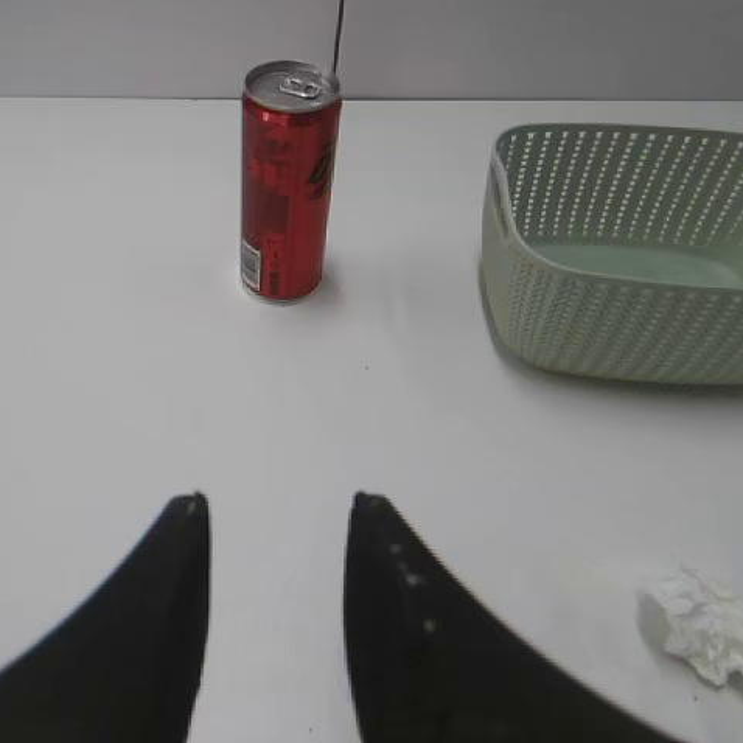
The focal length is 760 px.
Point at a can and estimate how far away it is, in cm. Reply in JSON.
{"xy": [293, 101], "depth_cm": 41.8}
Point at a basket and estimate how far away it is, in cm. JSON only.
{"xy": [593, 254], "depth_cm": 55.5}
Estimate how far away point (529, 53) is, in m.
0.691
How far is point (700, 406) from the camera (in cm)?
45.6
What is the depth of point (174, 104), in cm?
70.8
